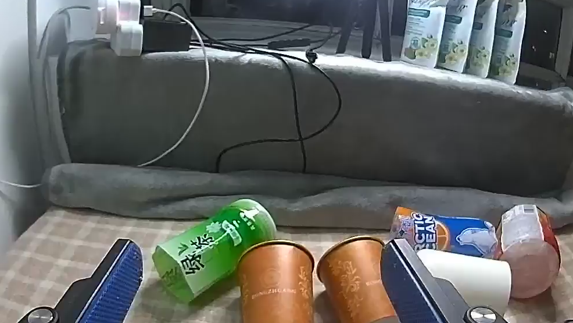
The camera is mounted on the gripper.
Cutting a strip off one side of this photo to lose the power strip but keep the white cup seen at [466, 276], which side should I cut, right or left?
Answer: left
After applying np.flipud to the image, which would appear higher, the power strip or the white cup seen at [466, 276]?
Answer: the white cup
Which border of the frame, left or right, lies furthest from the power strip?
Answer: right
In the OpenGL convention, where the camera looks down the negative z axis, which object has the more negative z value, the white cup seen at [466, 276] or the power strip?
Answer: the power strip
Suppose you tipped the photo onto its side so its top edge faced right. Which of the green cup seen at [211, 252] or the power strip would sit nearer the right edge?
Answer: the power strip
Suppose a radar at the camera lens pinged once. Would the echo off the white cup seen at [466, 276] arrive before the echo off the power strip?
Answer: yes
